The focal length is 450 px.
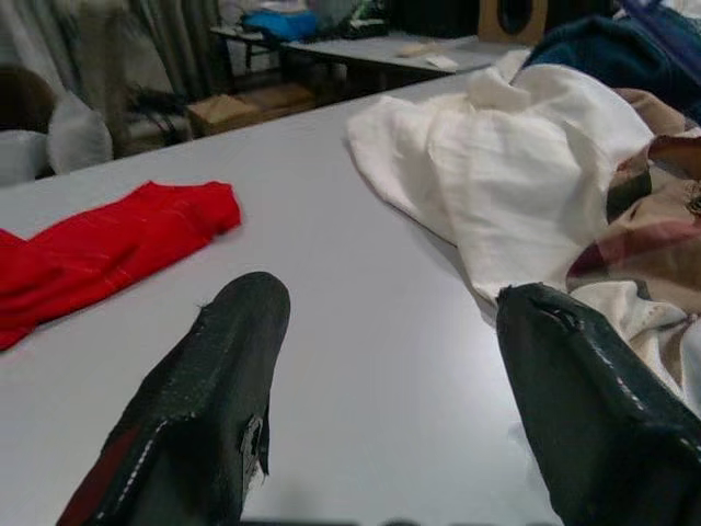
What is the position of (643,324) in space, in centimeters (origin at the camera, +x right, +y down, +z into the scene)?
(16.6, 3.5, 25.8)

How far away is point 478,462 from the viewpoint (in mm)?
234

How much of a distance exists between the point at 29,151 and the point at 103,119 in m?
0.218

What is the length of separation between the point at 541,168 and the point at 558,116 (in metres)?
0.054

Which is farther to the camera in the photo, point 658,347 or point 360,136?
point 360,136

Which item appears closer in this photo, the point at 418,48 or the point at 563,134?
the point at 563,134

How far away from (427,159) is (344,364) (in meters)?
0.240

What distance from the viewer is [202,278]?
15.42 inches

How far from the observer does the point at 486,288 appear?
1.111ft

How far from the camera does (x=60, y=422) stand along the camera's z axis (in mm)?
273

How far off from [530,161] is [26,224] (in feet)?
1.752

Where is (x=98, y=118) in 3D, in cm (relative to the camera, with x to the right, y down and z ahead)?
(-67.4, -38.1, 117.8)

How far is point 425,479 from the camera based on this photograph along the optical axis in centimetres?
22.8

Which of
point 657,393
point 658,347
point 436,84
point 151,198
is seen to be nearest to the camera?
point 657,393

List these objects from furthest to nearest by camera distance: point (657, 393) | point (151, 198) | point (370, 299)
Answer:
point (151, 198)
point (370, 299)
point (657, 393)

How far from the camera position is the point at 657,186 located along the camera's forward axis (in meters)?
0.305

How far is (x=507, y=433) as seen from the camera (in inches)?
9.72

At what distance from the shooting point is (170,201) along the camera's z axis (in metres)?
0.481

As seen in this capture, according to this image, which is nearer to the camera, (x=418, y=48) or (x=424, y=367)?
(x=424, y=367)

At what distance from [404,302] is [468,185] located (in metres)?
0.121

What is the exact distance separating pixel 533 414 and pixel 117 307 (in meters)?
0.360

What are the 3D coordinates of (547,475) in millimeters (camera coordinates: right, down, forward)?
(35, 38, 82)

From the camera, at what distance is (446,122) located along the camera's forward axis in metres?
0.484
